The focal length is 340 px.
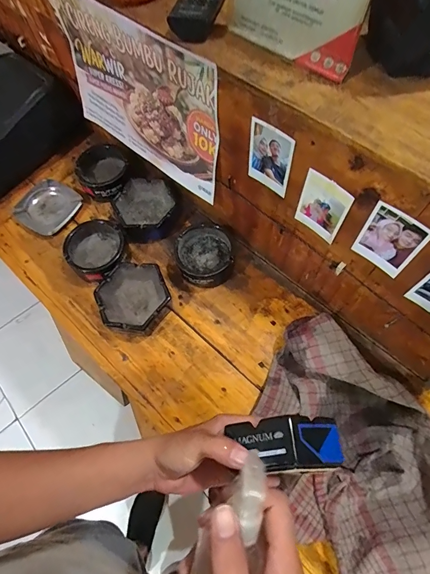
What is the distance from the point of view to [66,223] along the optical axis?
64.5cm

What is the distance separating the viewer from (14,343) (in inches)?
60.97

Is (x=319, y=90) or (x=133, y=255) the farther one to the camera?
(x=133, y=255)

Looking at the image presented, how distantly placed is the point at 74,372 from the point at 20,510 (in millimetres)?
1181

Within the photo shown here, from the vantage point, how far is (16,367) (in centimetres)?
150.0

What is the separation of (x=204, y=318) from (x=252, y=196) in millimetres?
209

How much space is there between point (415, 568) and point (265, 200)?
0.47 metres

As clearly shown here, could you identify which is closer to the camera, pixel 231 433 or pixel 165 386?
pixel 231 433

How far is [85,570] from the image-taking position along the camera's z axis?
45.9cm

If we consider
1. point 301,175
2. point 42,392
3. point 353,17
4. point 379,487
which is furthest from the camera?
point 42,392

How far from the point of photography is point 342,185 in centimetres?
36.2

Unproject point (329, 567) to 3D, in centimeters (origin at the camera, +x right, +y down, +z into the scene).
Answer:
(14.3, 34.9, 42.8)

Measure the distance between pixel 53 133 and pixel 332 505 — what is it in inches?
34.14

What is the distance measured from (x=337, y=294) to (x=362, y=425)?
187 millimetres

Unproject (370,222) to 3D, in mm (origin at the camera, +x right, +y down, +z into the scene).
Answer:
(167, -69, 368)

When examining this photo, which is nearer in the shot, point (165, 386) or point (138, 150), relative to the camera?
point (165, 386)

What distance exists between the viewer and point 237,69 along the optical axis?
36.6 centimetres

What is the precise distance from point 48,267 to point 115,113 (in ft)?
0.97

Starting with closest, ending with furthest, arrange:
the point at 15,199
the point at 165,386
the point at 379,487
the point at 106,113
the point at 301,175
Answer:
the point at 301,175, the point at 379,487, the point at 165,386, the point at 106,113, the point at 15,199

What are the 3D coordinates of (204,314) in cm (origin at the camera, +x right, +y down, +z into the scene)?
(-1.7, 4.6, 57.1)

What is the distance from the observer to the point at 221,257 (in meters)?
0.60

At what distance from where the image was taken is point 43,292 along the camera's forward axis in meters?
0.60

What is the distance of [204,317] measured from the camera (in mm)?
569
